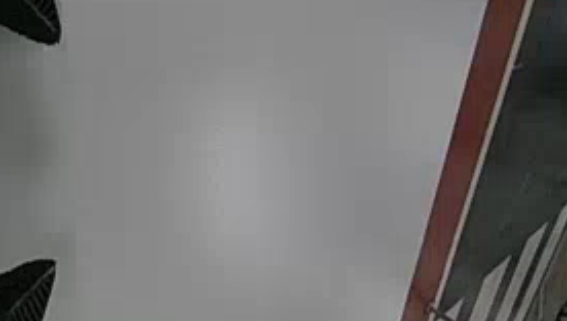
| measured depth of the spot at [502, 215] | 378.2 centimetres |
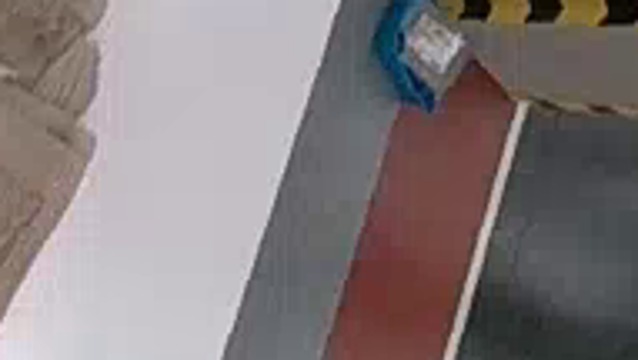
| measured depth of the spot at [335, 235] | 203.0 centimetres |
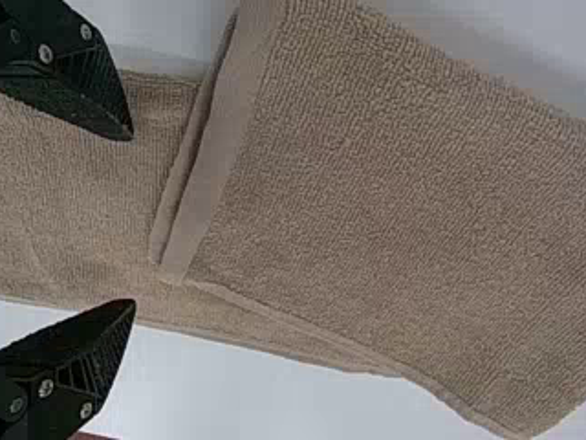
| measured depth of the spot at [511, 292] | 21.4 centimetres |
